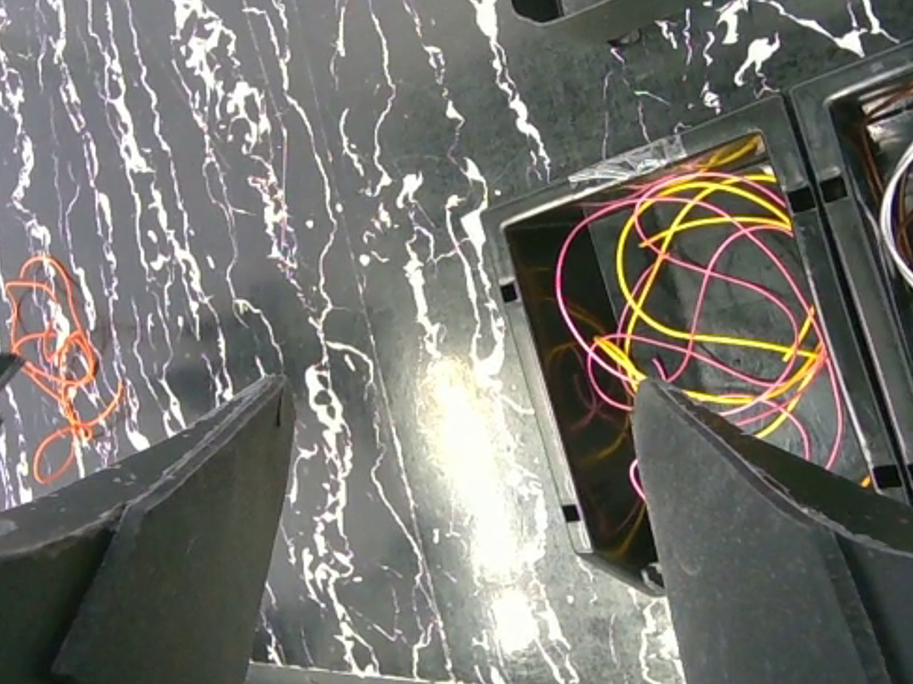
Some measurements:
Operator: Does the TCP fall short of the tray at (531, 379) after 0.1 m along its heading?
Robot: no
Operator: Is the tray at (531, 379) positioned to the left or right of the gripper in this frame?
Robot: right
